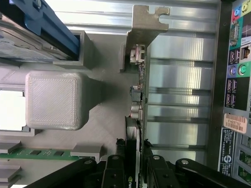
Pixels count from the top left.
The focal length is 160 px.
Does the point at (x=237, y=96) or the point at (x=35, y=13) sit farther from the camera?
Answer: point at (x=237, y=96)
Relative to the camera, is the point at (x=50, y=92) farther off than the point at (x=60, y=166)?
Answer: no
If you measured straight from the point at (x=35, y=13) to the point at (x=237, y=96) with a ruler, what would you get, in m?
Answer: 0.209
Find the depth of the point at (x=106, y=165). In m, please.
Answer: 0.095
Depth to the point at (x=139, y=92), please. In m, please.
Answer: 0.141
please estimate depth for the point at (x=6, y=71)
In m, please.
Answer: 0.209
